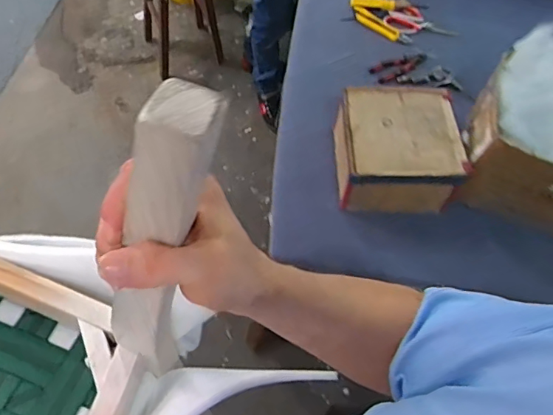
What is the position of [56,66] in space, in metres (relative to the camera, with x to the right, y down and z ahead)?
(-0.912, -0.587, 2.003)

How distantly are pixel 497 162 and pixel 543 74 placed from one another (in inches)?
6.51

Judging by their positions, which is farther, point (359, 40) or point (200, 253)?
point (359, 40)

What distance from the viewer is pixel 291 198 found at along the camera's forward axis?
998mm

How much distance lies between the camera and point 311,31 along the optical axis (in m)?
1.186

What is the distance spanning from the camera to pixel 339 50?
1172 millimetres

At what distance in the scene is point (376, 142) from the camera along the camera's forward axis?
87.2 centimetres

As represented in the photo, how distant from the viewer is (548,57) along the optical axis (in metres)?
0.819

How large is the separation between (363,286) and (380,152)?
1.553 feet

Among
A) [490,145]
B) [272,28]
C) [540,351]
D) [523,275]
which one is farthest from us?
[272,28]

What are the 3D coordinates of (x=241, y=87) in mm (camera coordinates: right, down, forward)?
(-148, -505, 2034)

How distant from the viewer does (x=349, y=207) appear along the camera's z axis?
3.035 feet

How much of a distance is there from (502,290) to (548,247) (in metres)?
0.127

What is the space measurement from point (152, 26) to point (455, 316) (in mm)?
1943

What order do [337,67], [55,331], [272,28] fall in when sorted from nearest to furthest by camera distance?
[55,331], [337,67], [272,28]

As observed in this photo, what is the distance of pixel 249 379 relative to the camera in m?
0.529

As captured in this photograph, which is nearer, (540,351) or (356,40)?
(540,351)

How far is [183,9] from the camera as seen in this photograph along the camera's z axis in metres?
2.115

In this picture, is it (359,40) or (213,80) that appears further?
(213,80)

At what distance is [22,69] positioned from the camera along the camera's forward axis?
6.609ft

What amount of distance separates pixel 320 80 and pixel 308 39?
0.344ft

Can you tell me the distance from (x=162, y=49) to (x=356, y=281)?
1769 millimetres

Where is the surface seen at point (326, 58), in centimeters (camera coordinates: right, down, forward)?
(12.2, -36.0, 116.9)
